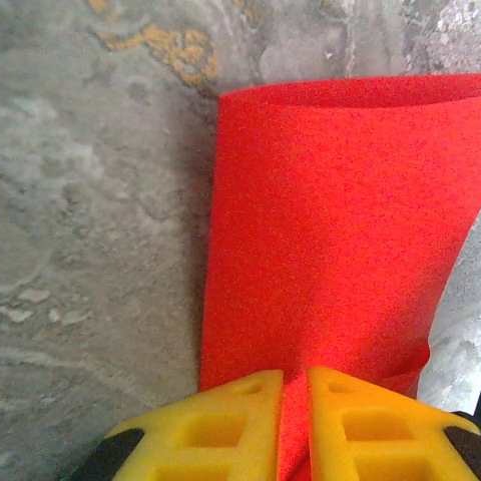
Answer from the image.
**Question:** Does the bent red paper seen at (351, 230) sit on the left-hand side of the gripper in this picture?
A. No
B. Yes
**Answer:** A

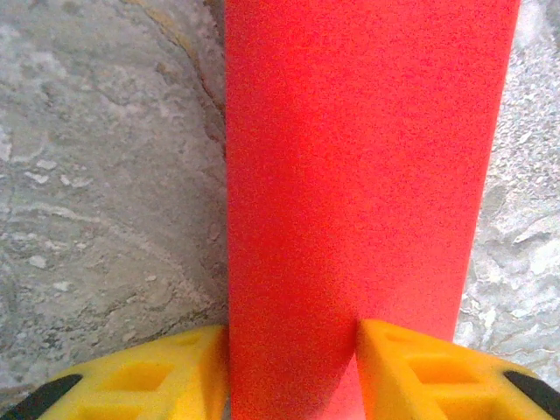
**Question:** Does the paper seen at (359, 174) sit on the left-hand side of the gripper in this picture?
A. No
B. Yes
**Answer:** A

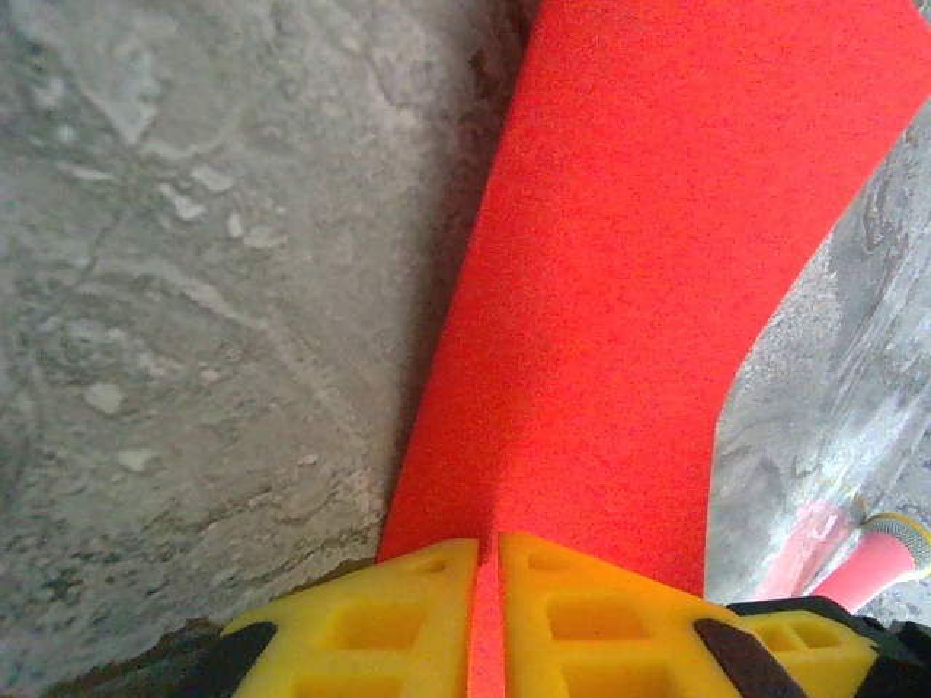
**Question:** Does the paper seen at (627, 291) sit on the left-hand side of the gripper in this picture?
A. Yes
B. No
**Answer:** B

